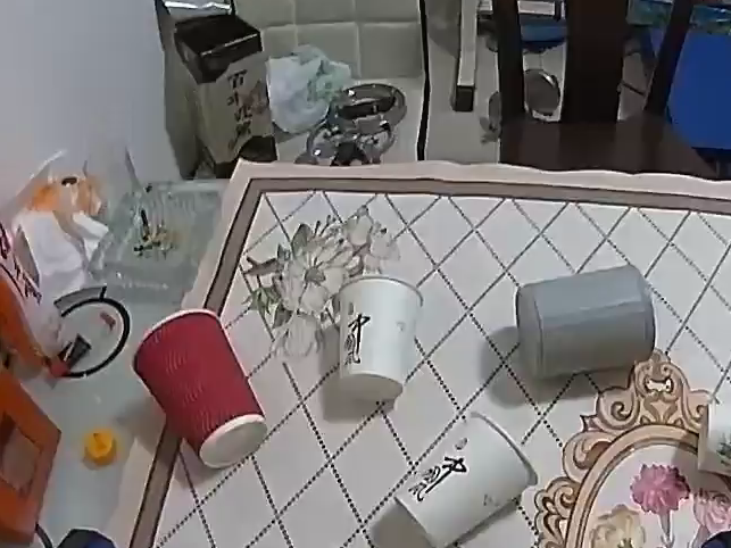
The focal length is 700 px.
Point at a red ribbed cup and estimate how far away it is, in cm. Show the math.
Position in the image: (185, 363)
Edge pixels: (161, 321), (248, 454)
Span in the image = sqrt((248 - 161)^2 + (454 - 321)^2) = 159 px
Physical span: about 12.6 cm
Distance from the camera = focal length * physical span / span in the image = 700 * 12.6 / 159 = 55.5 cm
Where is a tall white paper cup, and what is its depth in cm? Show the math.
Position in the image: (382, 306)
Edge pixels: (380, 275), (380, 401)
Span in the image = 401 - 275 = 126 px
Physical span: about 10.2 cm
Distance from the camera = focal length * physical span / span in the image = 700 * 10.2 / 126 = 56.7 cm
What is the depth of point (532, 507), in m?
0.51
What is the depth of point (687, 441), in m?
0.53
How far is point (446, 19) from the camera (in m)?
2.29
